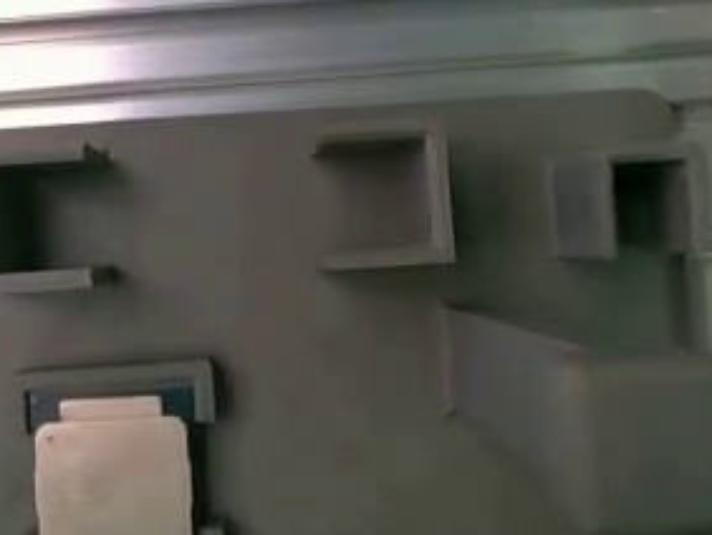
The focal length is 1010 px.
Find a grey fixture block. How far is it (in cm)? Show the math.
Location: (624, 435)
Edge pixels: (574, 529), (606, 355)
Apparent size = √((606 − 574)² + (529 − 355)²) = 177 px
Real size ≈ 2.8 cm
Depth = focal length × real size ÷ apparent size = 1010 × 2.8 ÷ 177 = 16.0 cm
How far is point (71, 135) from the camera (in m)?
0.301
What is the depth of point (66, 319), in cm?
29.6
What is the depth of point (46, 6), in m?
0.305
